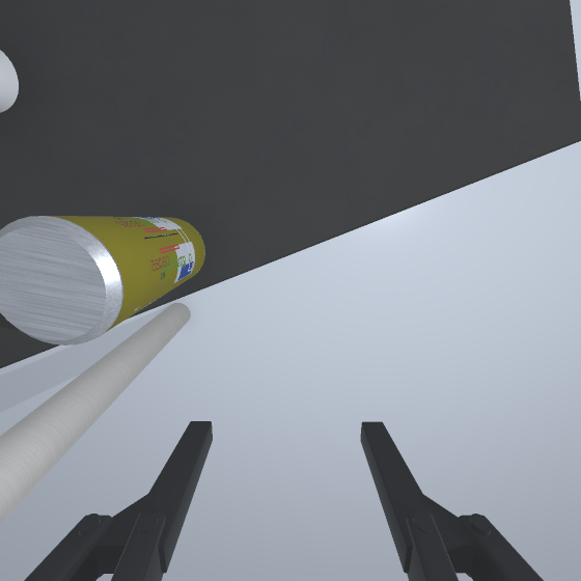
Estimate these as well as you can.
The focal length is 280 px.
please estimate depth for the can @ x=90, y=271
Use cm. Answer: The depth is 11 cm.
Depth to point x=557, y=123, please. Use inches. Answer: Maybe 9 in.
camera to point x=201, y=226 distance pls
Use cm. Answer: It's roughly 23 cm from the lens.
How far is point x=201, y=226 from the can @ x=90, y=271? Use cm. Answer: I'd say 13 cm.
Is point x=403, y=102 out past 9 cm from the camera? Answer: yep
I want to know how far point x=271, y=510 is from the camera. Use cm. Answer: Approximately 133 cm.
